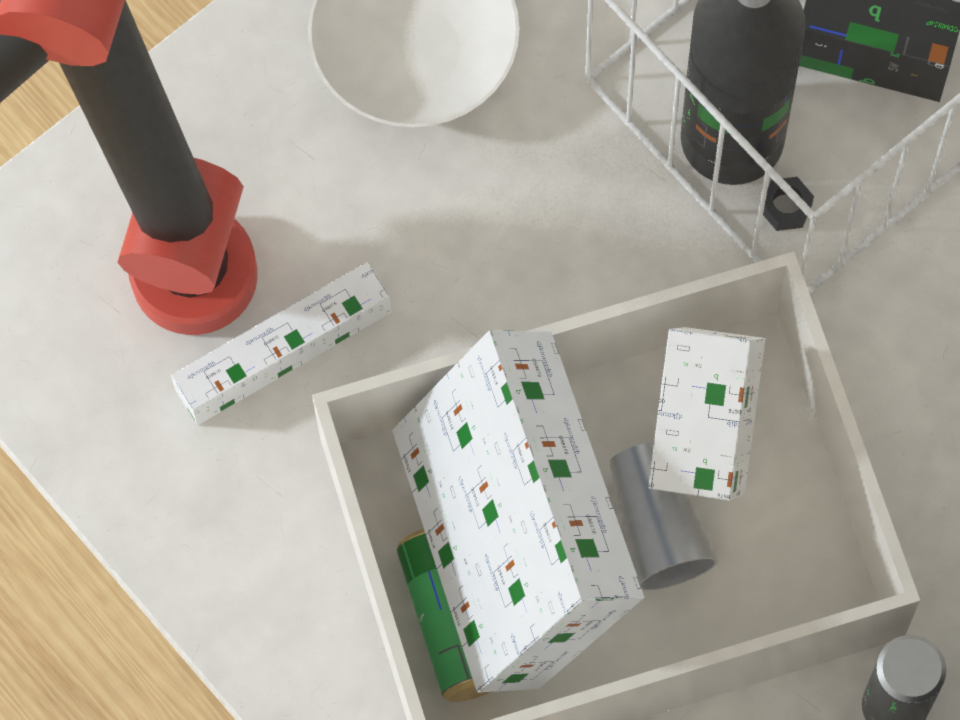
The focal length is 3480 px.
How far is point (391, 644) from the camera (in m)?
2.668
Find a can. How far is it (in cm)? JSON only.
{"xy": [904, 680], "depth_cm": 263.9}
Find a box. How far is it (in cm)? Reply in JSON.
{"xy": [282, 343], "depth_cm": 282.9}
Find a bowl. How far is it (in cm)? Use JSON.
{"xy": [413, 55], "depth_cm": 294.9}
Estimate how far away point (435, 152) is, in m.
2.925
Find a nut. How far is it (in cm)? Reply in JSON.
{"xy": [786, 218], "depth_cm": 288.0}
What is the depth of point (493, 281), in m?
2.888
